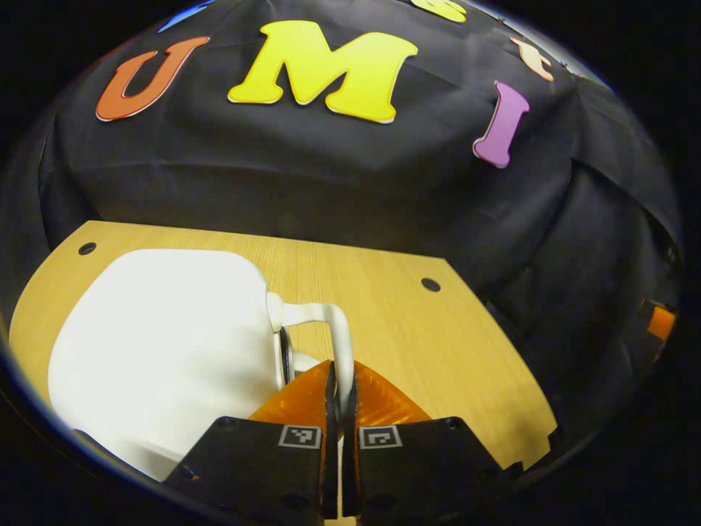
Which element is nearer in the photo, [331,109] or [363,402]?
[363,402]

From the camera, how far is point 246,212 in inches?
17.46

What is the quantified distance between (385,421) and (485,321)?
0.485 m

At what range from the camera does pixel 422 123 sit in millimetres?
393

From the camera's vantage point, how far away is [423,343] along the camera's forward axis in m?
0.352

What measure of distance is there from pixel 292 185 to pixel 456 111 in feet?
1.381

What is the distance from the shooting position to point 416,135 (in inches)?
16.14

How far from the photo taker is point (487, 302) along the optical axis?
789 mm

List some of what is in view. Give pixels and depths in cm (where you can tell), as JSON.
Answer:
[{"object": "wooden table", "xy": [407, 329], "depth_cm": 37.5}, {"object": "suitcase", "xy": [166, 351]}]

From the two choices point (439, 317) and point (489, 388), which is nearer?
point (489, 388)

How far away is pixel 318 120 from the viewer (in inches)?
14.19

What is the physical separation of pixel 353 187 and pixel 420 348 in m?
0.375

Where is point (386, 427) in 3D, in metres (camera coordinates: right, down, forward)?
(0.014, 0.069, 0.064)

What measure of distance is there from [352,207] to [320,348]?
336mm

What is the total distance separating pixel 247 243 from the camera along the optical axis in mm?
454

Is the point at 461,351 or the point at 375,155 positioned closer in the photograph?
the point at 461,351

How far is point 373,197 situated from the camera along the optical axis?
487mm

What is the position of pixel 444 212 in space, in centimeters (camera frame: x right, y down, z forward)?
(24.0, -14.7, 54.4)
